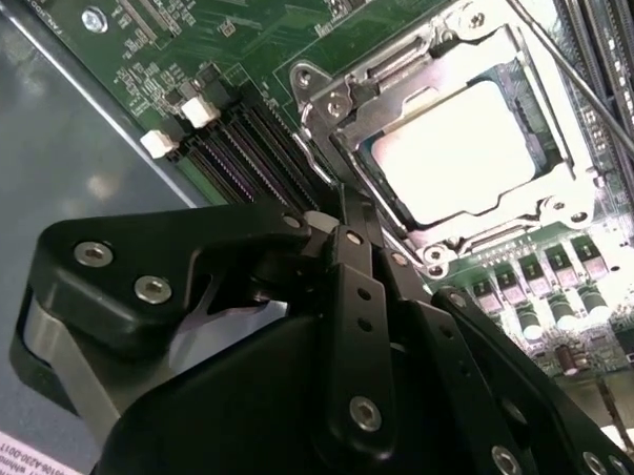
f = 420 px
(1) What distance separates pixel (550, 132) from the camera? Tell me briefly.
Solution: Roughly 13.3 cm.
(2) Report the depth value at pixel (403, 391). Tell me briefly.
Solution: Around 8.0 cm.
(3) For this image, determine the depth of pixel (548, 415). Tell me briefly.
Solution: About 8.5 cm from the camera.
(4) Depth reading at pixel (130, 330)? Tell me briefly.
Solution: Maybe 6.7 cm.
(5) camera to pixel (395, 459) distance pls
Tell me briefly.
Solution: Somewhere near 6.5 cm.
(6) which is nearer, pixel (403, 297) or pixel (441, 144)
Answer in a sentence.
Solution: Pixel (403, 297) is in front.
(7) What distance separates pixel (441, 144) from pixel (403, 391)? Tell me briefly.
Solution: Close to 8.4 cm.
